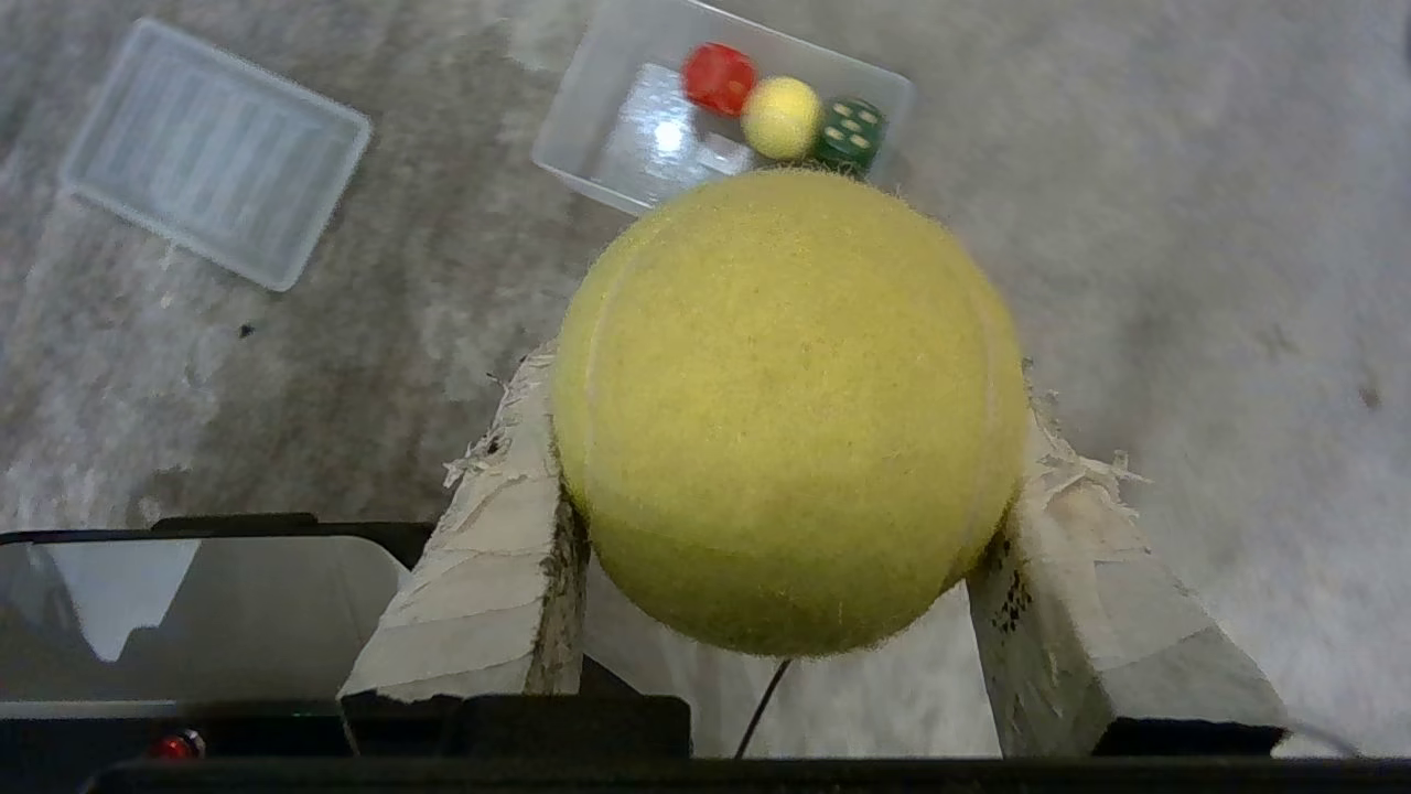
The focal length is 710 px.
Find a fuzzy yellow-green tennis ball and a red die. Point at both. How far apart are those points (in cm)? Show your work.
Fuzzy yellow-green tennis ball: pixel (781, 117), depth ≈ 58.6 cm
Red die: pixel (718, 70), depth ≈ 59.3 cm
Difference in the image plane ≈ 6.7 cm
Depth difference = 59.3 − 58.6 = 0.7 cm
Distance = √(difference in the image plane² + depth difference²) = √(6.7² + 0.7²) = 6.7 cm
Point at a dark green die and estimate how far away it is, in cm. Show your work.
Pixel: (854, 125)
Edge pixels: (820, 128), (880, 144)
Span in the image = √((880 − 820)² + (144 − 128)²) = 62 px
Actual span ≈ 5.1 cm
Distance from the camera = focal length × actual span / span in the image = 710 × 5.1 / 62 = 58.4 cm
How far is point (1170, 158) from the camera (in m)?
0.622
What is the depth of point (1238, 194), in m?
0.617
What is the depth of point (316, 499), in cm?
64.9
